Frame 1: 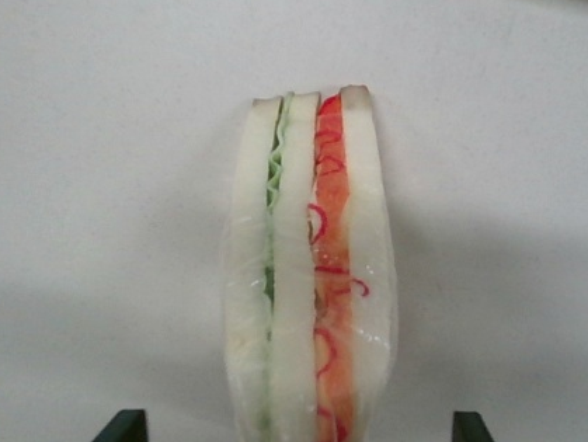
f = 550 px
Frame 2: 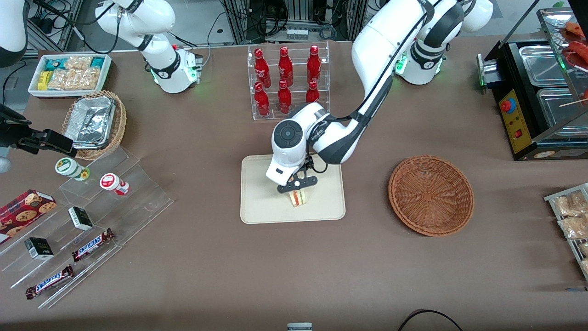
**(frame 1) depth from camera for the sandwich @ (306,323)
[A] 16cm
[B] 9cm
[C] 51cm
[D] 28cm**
A

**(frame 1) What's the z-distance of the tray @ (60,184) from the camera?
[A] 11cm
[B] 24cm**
B

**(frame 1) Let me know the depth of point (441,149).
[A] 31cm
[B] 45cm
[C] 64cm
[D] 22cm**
D

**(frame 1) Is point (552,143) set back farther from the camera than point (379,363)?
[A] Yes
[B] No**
A

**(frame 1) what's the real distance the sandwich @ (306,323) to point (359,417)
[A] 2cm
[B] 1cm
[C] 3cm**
C

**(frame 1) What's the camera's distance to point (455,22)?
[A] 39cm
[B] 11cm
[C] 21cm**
C

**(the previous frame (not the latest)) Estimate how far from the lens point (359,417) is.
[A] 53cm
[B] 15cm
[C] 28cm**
B

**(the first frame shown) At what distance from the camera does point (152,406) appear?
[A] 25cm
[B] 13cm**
A

